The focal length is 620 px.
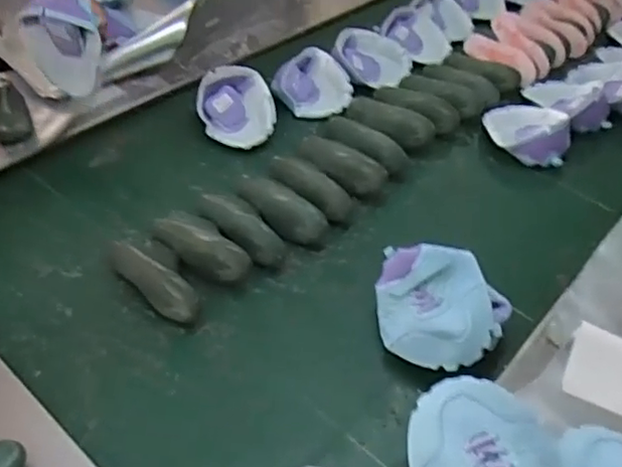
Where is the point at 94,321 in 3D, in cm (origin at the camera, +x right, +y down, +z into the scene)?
(-28.3, 11.5, 80.3)

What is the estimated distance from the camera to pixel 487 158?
112.6 cm

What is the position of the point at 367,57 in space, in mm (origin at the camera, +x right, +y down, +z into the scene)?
(116, -358, 1256)

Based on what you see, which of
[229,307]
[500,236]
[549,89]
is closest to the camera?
[229,307]

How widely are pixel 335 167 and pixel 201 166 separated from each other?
0.740 feet

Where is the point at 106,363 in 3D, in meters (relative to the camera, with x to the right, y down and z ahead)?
(-0.253, 0.161, 0.761)

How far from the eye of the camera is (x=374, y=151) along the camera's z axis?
3.412 feet

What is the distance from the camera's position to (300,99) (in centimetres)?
120.0

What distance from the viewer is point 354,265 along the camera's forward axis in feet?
2.964

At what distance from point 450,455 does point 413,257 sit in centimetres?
27.4

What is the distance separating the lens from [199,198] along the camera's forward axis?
0.938m

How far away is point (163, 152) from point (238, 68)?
21.7 cm

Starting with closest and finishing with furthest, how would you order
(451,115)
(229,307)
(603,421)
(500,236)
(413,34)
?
(603,421), (229,307), (500,236), (451,115), (413,34)

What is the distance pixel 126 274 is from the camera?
33.14 inches

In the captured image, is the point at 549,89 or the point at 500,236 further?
the point at 549,89

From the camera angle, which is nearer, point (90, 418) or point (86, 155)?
point (90, 418)

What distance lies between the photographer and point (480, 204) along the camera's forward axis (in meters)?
1.002

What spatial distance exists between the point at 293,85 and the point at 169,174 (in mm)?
333

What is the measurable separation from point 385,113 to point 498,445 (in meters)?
0.670

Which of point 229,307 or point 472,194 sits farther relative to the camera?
point 472,194

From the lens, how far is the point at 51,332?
2.581ft

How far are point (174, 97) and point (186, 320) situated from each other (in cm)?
50.7

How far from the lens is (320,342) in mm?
798
